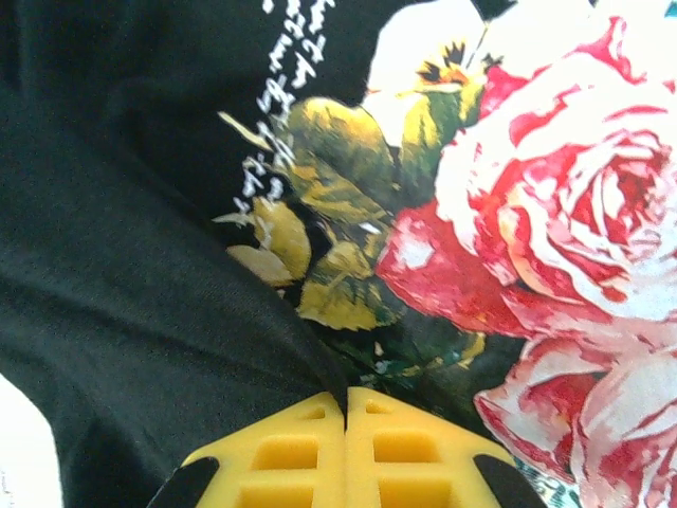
Q: Where along the depth axis is the point at <623, 389>, counting from the camera in inches? Leave out the unit.
A: 3.7
Q: How far from the point at <79, 240> is the point at <313, 181> in inches? Leave out the unit.
A: 3.5
Q: Distance of the point at <79, 240> from camera < 10 inches? Return a boolean.
A: True
